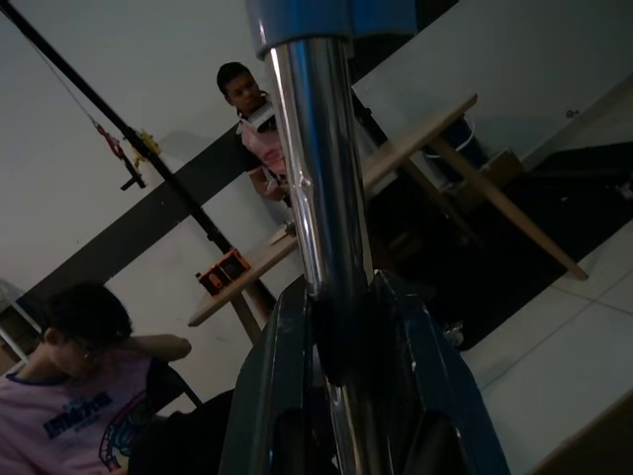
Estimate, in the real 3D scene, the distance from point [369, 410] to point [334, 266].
38 mm
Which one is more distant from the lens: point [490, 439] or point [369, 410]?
point [369, 410]
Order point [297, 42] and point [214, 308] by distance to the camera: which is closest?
point [297, 42]
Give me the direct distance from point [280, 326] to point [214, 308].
1104 mm
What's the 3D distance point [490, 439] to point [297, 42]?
79 mm
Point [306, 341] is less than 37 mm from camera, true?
no
